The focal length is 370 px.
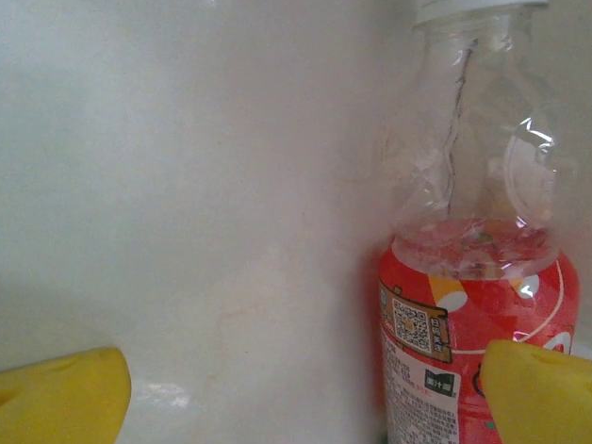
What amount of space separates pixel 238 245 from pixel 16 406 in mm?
54

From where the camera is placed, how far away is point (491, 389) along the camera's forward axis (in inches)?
3.50

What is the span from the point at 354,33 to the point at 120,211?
7.9 cm

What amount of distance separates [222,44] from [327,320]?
88mm

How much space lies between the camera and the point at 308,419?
13.0 cm

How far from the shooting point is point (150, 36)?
74mm

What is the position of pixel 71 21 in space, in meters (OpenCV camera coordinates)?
(-0.040, -0.036, 0.066)

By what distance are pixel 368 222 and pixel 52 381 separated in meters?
0.095

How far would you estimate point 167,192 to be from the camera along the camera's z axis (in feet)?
0.273

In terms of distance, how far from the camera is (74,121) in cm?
7.0

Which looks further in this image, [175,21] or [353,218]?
[353,218]

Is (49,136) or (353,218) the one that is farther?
(353,218)

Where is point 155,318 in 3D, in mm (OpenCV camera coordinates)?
(-34, 23, 88)

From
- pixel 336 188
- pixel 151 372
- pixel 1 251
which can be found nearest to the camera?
pixel 1 251

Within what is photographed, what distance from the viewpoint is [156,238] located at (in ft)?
0.275

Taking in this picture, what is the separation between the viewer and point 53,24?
65mm

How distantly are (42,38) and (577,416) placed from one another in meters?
0.113

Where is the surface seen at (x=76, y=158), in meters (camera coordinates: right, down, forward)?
(-0.042, -0.012, 0.071)

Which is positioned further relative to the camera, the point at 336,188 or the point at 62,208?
the point at 336,188

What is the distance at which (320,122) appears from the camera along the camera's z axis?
0.104 meters

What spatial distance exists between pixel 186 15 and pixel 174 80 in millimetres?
13

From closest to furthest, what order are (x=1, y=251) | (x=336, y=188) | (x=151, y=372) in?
(x=1, y=251), (x=151, y=372), (x=336, y=188)

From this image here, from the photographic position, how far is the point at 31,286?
7.1 cm
